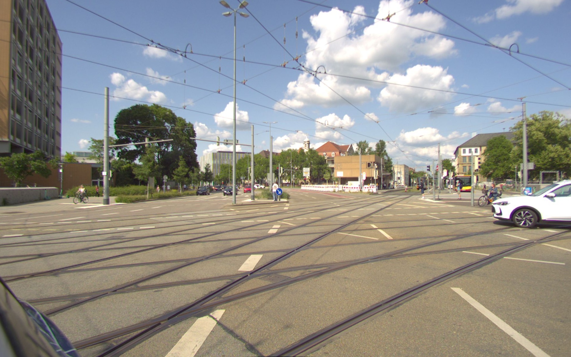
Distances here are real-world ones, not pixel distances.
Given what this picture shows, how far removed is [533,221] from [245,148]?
2317 centimetres

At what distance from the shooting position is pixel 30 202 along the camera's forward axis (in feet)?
95.5

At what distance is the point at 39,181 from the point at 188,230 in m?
48.3

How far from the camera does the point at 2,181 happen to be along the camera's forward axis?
42966mm

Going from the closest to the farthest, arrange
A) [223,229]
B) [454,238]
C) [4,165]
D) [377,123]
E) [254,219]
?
[454,238] → [223,229] → [254,219] → [377,123] → [4,165]

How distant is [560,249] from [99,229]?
1378 cm

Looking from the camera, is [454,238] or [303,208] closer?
[454,238]

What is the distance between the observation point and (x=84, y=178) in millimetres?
48597

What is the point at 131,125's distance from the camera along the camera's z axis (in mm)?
68504

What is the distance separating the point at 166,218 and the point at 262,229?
6676 millimetres

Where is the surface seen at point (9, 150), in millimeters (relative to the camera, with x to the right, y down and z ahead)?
(-37605, -3710, 41150)

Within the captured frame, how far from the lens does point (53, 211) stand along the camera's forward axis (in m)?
23.8

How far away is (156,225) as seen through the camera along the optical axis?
12514 millimetres

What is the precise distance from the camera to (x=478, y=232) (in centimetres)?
944

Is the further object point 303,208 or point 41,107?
point 41,107

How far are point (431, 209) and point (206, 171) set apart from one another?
194 ft

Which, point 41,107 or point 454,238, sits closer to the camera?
point 454,238

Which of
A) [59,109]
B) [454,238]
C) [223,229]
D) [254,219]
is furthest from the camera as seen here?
[59,109]

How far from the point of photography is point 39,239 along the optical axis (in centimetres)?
894

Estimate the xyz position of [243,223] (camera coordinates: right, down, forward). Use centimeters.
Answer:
(-159, 189, 1257)

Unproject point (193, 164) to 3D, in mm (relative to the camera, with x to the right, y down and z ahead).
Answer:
(-21064, -2933, 71263)

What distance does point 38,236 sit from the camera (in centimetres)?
961

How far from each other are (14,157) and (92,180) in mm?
14480
